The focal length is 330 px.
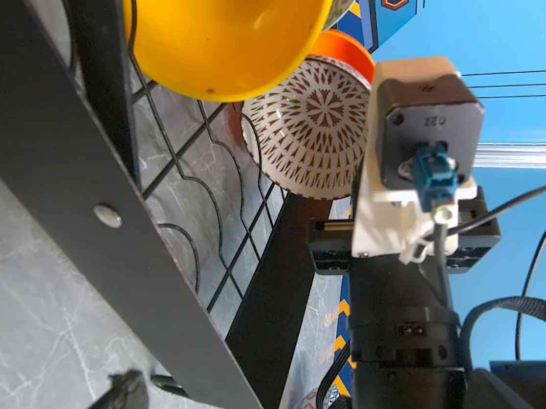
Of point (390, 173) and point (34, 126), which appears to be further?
point (390, 173)

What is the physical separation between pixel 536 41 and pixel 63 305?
70.7 cm

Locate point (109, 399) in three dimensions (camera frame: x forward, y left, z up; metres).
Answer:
(0.084, 0.038, -0.044)

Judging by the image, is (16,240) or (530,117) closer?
(16,240)

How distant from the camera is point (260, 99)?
26.3 centimetres

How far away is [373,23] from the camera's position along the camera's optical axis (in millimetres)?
549

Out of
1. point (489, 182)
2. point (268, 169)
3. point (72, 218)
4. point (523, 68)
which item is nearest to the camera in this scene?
point (72, 218)

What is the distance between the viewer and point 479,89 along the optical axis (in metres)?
0.63

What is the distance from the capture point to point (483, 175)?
80.5cm

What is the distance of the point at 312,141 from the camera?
0.950ft

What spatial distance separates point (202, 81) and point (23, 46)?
0.08 m

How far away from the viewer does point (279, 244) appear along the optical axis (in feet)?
0.96

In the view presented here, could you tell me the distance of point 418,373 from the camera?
0.14m

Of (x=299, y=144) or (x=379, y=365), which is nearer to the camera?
(x=379, y=365)

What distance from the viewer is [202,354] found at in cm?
15.2

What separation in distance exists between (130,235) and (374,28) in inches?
23.01

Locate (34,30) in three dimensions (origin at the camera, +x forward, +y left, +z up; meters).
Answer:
(0.070, 0.046, 0.032)

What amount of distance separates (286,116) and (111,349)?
0.649ft

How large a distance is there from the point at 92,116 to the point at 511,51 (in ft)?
2.26

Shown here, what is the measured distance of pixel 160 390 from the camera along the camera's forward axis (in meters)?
0.22

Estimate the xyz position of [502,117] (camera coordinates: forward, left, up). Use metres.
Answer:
(0.689, -0.525, 0.186)

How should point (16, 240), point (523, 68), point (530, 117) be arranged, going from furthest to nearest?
point (530, 117), point (523, 68), point (16, 240)

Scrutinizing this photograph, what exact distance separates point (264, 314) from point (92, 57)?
0.20 meters
